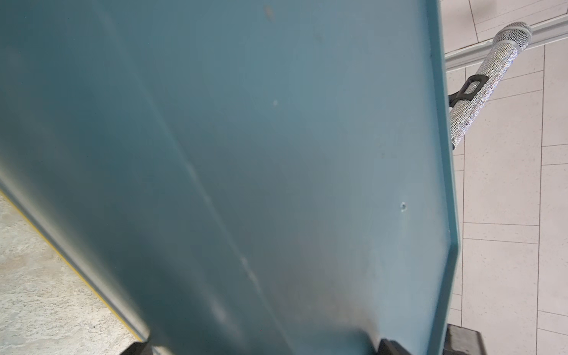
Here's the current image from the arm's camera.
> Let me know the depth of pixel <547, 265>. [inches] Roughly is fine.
About 26 in
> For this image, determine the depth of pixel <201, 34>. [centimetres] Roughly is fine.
About 4 cm
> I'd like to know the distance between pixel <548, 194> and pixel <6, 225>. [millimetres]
About 983 mm
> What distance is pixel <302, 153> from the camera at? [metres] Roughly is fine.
About 0.07 m
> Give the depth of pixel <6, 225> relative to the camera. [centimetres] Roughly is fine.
About 16 cm
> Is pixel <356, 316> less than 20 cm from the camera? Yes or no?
Yes
